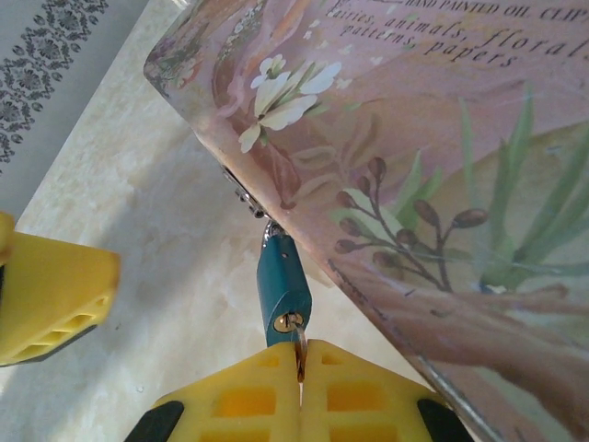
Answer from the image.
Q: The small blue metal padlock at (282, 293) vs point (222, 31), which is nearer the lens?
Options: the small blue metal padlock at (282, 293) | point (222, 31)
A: the small blue metal padlock at (282, 293)
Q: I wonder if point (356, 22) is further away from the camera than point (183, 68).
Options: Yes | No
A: No
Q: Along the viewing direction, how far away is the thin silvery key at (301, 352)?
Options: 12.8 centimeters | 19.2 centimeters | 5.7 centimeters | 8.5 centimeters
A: 8.5 centimeters
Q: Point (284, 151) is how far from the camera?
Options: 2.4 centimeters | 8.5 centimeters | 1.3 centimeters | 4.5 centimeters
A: 8.5 centimeters
